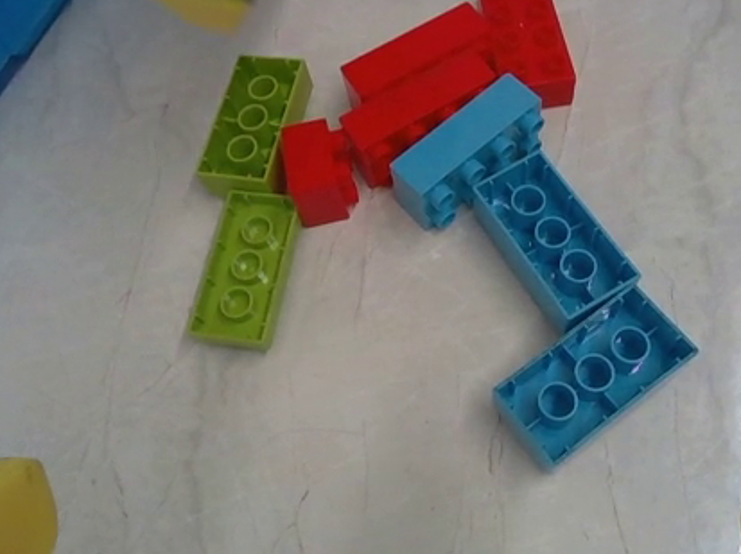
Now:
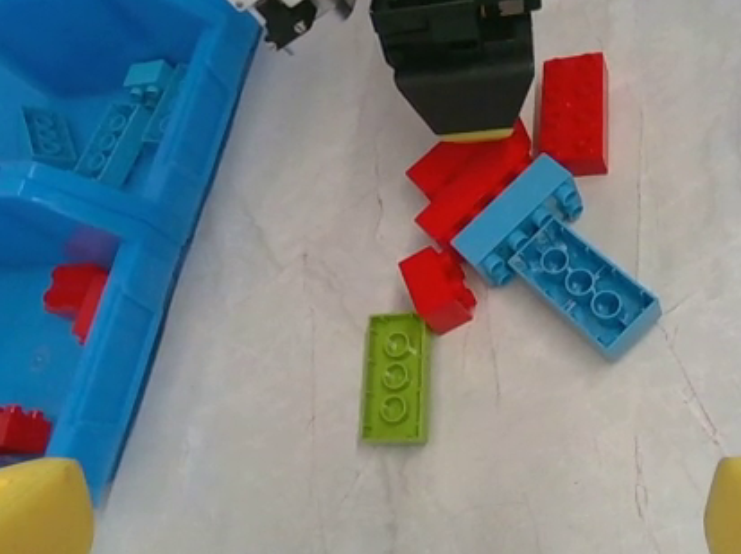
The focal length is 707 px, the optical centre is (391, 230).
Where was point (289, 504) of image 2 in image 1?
[73, 387]
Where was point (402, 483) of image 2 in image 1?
[221, 387]
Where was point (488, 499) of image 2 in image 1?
[320, 422]
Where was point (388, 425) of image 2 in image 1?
[226, 321]
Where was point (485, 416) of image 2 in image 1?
[338, 329]
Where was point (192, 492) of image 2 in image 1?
out of view
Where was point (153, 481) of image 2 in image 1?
out of view
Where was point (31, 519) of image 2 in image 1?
on the gripper
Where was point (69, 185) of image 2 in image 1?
out of view
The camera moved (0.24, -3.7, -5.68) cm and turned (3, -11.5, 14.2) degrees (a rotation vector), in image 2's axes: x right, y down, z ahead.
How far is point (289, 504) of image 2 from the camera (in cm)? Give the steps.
Same point in image 1: (73, 387)
Lens distortion: small
Corrected for the turn = (73, 387) rotated by (-3, 11.5, -14.2) degrees = (276, 469)
Parallax in y = 469 - 504 = -35 px
Pixels from centre = 469 - 230 = 239 px
Depth = (focal length * move down - pixels from centre * move ahead) / parallax = (707 * (-3.7) - 239 * (-5.68)) / (-35) = (-2615.9 - (-1357.52)) / (-35) = -1258.38 / (-35) = 36.0 cm
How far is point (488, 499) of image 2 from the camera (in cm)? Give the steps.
Same point in image 1: (320, 422)
Lens distortion: small
Corrected for the turn = (320, 422) rotated by (-3, 11.5, -14.2) degrees = (516, 458)
Parallax in y = 458 - 499 = -41 px
Pixels from centre = 458 - 230 = 228 px
Depth = (focal length * move down - pixels from centre * move ahead) / parallax = (707 * (-3.7) - 228 * (-5.68)) / (-41) = (-2615.9 - (-1295.04)) / (-41) = -1320.86 / (-41) = 32.2 cm
